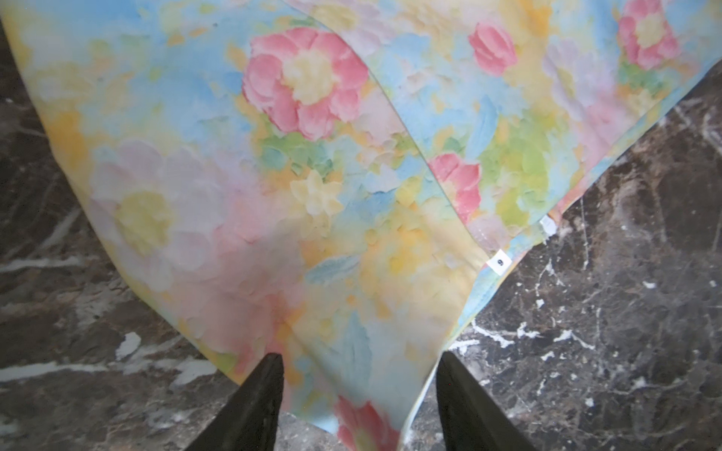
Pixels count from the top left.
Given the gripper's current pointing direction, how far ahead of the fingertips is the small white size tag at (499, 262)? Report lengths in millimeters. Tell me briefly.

Estimated 50 mm.

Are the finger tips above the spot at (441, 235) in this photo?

No.

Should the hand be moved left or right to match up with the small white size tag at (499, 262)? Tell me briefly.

From what I can see, right.

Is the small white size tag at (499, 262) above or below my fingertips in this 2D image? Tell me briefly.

In the 2D image, the small white size tag at (499, 262) is above the fingertips.

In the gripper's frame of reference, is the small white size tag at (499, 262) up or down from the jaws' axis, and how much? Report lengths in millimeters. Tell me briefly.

About 10 mm up.

